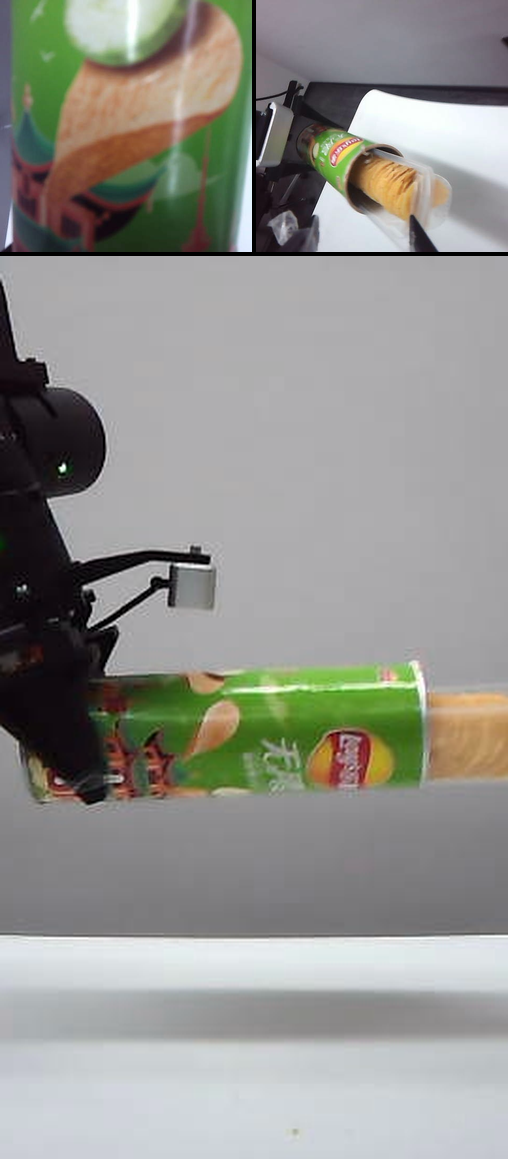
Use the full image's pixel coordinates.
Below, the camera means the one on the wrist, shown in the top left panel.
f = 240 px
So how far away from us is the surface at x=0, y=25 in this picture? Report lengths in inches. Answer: 25.7 in.
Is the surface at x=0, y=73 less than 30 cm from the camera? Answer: No.
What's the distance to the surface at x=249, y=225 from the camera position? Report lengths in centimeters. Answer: 21.2 cm.
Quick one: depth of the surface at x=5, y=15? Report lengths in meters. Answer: 0.660 m.
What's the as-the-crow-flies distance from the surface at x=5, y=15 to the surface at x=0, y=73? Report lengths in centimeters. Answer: 15.0 cm.
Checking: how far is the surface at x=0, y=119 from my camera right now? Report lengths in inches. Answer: 27.8 in.
